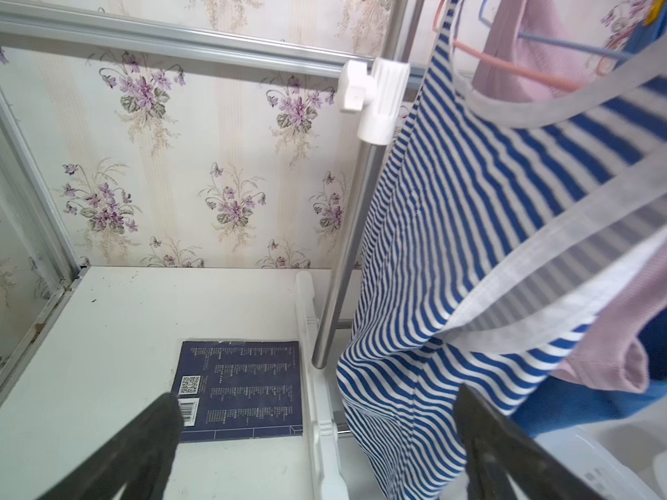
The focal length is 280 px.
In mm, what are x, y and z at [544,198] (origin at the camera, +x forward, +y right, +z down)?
(137, 99, -23)

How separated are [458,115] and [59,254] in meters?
0.661

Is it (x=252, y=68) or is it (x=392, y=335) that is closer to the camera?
(x=392, y=335)

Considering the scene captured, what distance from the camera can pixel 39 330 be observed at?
45.3 cm

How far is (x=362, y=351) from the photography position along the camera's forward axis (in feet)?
0.819

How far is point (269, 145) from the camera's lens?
0.491 meters

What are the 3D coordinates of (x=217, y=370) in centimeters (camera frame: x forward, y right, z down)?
(41.7, -17.6, 17.0)

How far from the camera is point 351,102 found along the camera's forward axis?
0.190 meters

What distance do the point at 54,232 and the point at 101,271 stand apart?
0.313 feet

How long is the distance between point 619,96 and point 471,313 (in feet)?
0.368

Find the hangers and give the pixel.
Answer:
(529, 73)

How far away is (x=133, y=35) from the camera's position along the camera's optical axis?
13.63 inches

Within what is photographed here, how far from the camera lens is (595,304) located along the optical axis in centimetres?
12.3

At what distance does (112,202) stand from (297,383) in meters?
0.439

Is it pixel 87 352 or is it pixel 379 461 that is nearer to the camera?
pixel 379 461

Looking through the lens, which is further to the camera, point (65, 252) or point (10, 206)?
point (65, 252)

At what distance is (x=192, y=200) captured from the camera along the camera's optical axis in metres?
0.515

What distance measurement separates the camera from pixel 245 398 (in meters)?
0.397
